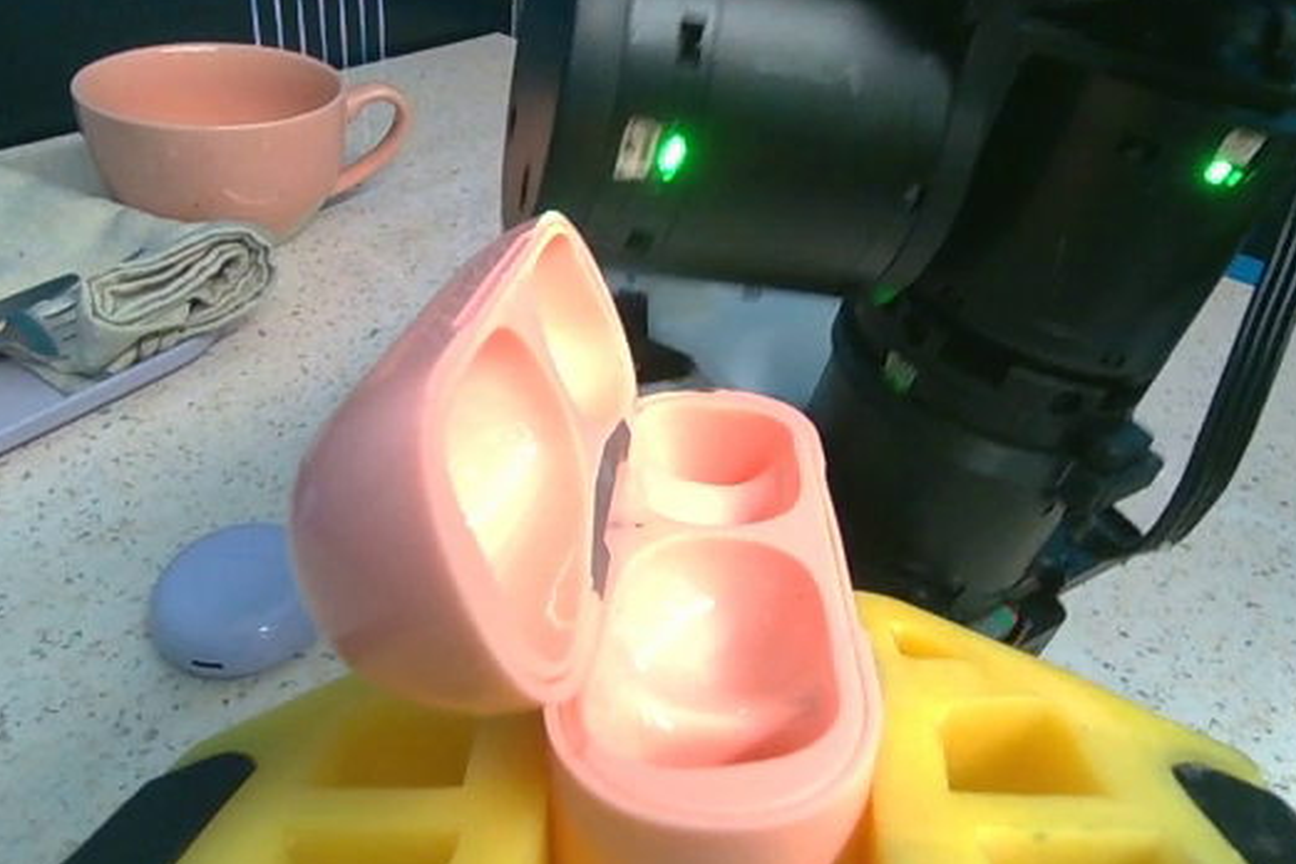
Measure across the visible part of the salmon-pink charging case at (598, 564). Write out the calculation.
True span ≈ 4.2 cm
Edges: (398, 341), (852, 847)
Apparent span = √((852 − 398)² + (847 − 341)²) = 680 px
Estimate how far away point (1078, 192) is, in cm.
14.2
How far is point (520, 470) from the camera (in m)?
0.071
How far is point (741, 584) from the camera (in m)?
0.074
